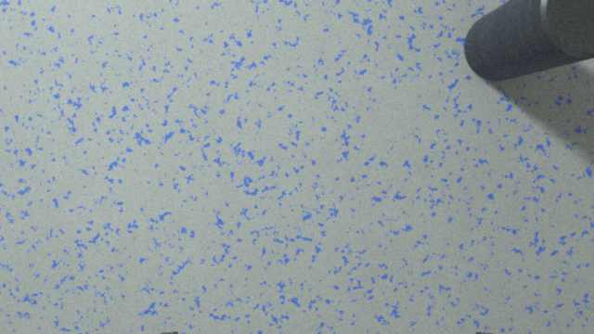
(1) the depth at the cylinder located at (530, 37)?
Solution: 14.5 centimetres
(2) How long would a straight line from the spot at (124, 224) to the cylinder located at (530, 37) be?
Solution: 17.9 centimetres
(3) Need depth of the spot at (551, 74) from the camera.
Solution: 20.0 centimetres
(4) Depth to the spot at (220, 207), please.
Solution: 20.5 centimetres
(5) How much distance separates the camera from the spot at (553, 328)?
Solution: 20.9 centimetres
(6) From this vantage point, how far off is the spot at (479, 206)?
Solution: 20.4 centimetres
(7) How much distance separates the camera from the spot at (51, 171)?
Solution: 20.4 centimetres
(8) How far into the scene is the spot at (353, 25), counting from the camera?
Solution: 19.8 centimetres
